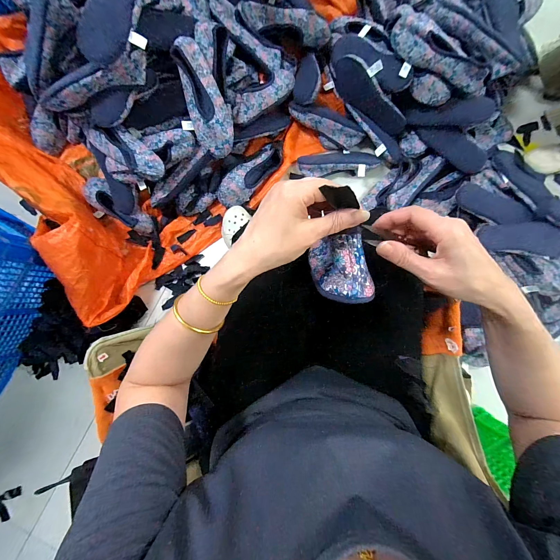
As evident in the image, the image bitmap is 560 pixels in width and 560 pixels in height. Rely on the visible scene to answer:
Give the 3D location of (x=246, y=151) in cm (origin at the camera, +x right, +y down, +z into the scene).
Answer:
(-11.8, -44.7, 90.4)

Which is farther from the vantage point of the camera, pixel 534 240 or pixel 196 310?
pixel 534 240

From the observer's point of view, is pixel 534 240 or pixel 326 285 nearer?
pixel 326 285

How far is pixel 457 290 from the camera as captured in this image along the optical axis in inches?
9.68

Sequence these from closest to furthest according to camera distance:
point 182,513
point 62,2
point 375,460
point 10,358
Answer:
point 182,513 → point 375,460 → point 62,2 → point 10,358

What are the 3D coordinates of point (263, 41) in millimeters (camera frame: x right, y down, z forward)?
(-50, -731, 794)

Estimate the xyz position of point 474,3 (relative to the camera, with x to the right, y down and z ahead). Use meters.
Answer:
(0.594, -0.843, 0.791)

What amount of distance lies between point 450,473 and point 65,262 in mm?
838

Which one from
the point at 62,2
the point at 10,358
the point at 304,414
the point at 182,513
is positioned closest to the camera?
the point at 182,513

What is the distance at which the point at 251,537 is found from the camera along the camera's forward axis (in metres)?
0.179

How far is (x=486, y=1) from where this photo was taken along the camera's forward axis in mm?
764

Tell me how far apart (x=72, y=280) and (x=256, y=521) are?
0.713m

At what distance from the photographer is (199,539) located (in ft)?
0.587

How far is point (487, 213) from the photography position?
0.753 metres

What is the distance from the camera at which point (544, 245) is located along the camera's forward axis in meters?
0.705

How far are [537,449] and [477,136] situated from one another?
2.739 ft

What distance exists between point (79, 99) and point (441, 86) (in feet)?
3.015

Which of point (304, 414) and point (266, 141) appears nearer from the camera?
point (304, 414)

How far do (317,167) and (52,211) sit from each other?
0.751 meters

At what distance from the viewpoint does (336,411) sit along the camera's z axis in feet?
1.143

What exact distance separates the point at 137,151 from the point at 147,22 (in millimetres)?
317

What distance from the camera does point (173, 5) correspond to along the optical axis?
669 millimetres

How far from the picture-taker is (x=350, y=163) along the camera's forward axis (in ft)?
2.698
